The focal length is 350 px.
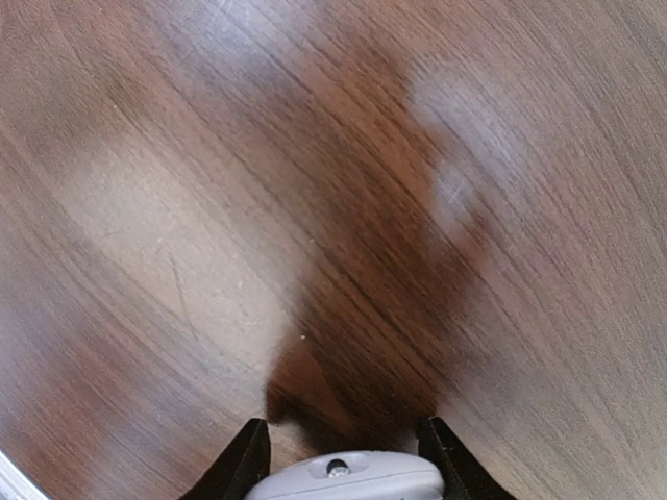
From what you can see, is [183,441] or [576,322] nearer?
[576,322]

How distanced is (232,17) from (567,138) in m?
0.084

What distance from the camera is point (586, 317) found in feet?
0.263

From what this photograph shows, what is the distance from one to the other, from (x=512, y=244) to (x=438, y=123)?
33mm

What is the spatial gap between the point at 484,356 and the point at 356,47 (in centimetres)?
8.3

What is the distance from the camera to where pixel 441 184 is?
0.075 metres

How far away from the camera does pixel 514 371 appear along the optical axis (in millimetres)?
86

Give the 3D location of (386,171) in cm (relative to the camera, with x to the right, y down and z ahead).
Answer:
(1.0, -1.7, 7.6)

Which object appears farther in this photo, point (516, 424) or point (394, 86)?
point (516, 424)

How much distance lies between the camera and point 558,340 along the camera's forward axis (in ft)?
0.272

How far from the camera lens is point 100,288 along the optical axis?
93mm

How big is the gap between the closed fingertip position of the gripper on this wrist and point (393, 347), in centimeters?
3.2

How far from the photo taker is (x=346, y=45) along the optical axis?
6.9 cm

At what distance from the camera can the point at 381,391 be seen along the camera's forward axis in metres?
0.092

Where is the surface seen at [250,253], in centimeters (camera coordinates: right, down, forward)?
(-2.1, 0.1, 8.4)

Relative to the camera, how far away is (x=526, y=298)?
0.264ft

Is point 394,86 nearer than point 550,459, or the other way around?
point 394,86

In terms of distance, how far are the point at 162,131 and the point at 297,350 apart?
0.067 m

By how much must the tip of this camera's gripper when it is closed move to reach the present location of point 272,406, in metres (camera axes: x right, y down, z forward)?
(-0.021, -0.007, 0.005)

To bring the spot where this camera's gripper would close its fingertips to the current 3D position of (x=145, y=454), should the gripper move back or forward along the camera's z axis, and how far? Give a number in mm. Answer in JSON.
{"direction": "forward", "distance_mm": 22}

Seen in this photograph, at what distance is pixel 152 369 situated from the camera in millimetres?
99

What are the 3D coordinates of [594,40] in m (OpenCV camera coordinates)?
(0.064, -0.052, 0.061)

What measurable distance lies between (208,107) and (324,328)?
0.201 ft

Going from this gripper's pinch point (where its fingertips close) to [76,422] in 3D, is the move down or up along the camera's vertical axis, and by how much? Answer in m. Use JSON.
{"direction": "down", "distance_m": 0.025}

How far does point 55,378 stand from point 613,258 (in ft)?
0.668
